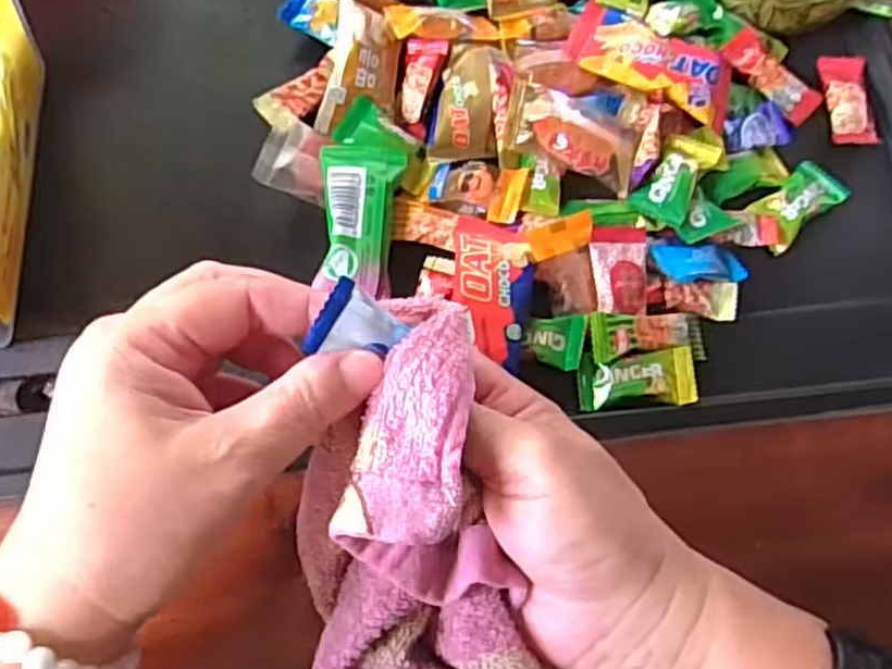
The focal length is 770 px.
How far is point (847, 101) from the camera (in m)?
0.40
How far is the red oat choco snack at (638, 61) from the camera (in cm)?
38.7
